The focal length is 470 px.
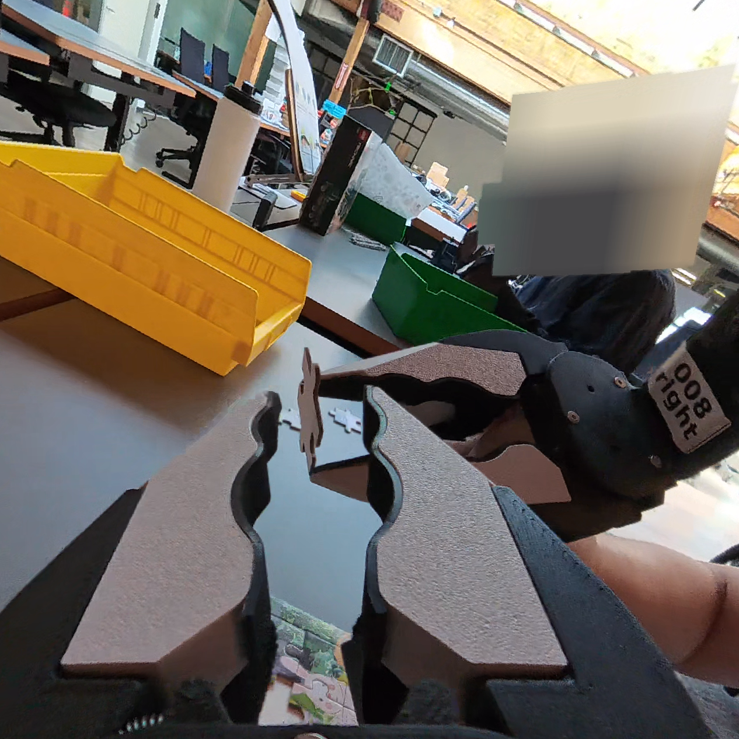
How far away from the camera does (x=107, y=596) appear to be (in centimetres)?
6.5

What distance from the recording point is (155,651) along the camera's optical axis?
0.189 ft

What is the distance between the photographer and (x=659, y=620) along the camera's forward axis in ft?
1.181

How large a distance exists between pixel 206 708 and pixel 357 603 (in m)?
0.286

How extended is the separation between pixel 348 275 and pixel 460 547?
3.300 feet

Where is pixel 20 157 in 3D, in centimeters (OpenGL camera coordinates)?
(-34.4, 20.4, -46.2)

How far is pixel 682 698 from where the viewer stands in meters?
0.058

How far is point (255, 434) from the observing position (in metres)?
0.108

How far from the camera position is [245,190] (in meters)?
1.312

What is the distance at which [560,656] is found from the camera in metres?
0.062

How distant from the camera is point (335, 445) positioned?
18.83 inches

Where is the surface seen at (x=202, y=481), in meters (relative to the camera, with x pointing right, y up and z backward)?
(-0.035, -0.023, -0.091)

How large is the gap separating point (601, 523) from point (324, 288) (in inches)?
29.33
